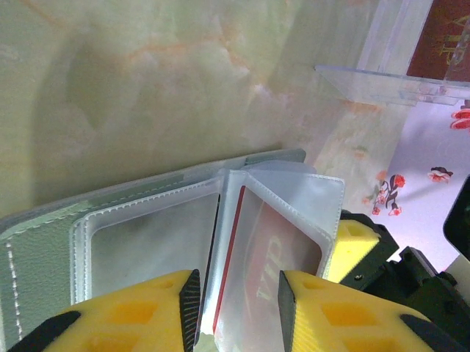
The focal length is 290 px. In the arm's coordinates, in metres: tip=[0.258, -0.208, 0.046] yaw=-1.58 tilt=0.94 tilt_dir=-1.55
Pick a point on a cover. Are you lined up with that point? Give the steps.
Cover: at (44, 250)
Spot straight below the gripper: (175, 230)
Gap right in the picture ≈ -0.041 m
Gap up in the picture ≈ 0.019 m, ignoring height (the point only appears below the landing spot because of the viewpoint)
Picture right, in the arm's axes = (cos(yaw), sin(yaw)) = (cos(-1.58), sin(-1.58)) = (-0.009, -1.000)
Picture up, in the arm's axes = (-sin(yaw), cos(yaw)) = (1.000, -0.009)
Move = gap right × picture right + gap up × picture up = -0.041 × (-0.009, -1.000) + 0.019 × (1.000, -0.009) = (0.019, 0.041) m
Target = tip + move = (0.258, -0.208) + (0.019, 0.041) = (0.277, -0.167) m
Length of the move = √(0.019² + 0.041²) = 0.045 m
Lined up (within 0.02 m)? 0.045 ≥ 0.02, so no
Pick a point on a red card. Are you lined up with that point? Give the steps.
Red card: at (294, 250)
Spot straight below the gripper: (175, 230)
Gap right in the picture ≈ 0.027 m
Gap up in the picture ≈ -0.010 m
Picture right, in the arm's axes = (cos(yaw), sin(yaw)) = (cos(-1.58), sin(-1.58)) = (-0.009, -1.000)
Picture up, in the arm's axes = (-sin(yaw), cos(yaw)) = (1.000, -0.009)
Move = gap right × picture right + gap up × picture up = 0.027 × (-0.009, -1.000) + (-0.010) × (1.000, -0.009) = (-0.010, -0.027) m
Target = tip + move = (0.258, -0.208) + (-0.010, -0.027) = (0.248, -0.235) m
Length of the move = √((-0.010)² + (-0.027)²) = 0.029 m
Lined up (within 0.02 m)? 0.029 ≥ 0.02, so no
